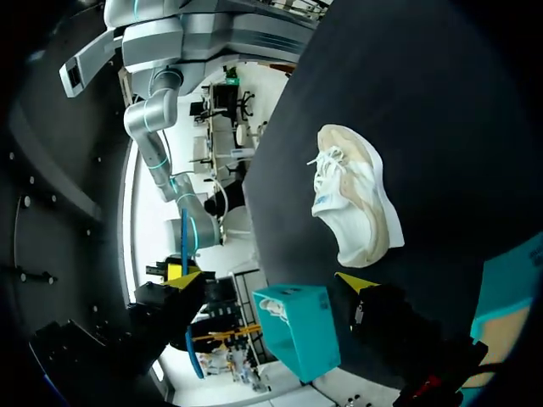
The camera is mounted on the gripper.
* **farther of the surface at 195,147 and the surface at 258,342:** surface at 195,147
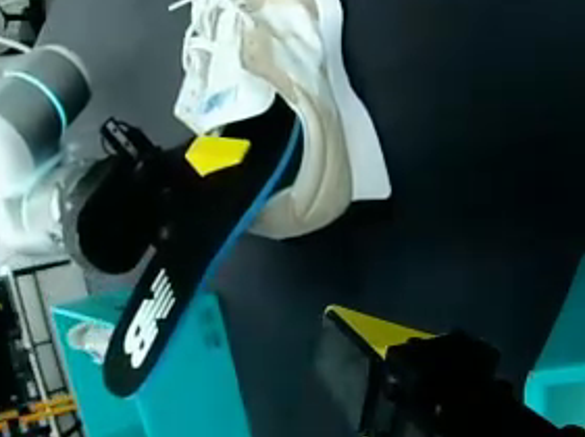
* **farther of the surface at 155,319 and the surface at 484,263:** surface at 484,263
